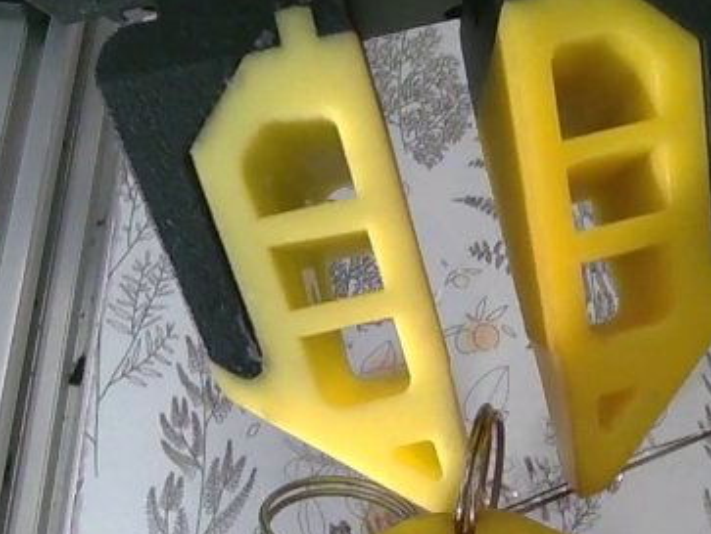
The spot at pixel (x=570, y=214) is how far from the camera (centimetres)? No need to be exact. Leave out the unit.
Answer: 8
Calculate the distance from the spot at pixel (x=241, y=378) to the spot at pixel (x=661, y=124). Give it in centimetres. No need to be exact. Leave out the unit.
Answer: 6
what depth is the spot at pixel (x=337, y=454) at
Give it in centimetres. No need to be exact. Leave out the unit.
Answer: 9
